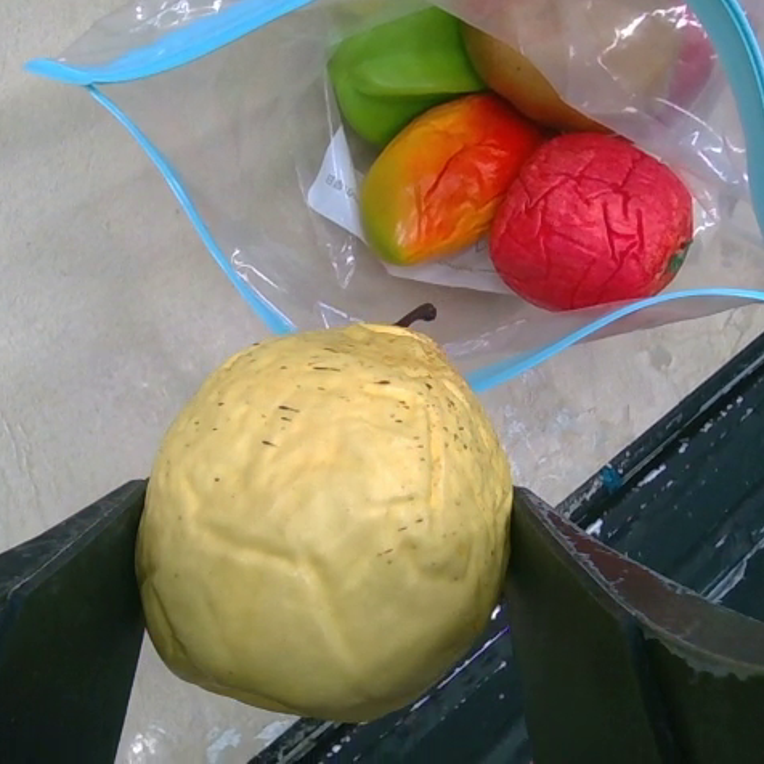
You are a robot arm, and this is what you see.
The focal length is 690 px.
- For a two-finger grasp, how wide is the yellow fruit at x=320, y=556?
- 6.4 cm.
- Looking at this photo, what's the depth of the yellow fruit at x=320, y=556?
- 10.7 cm.
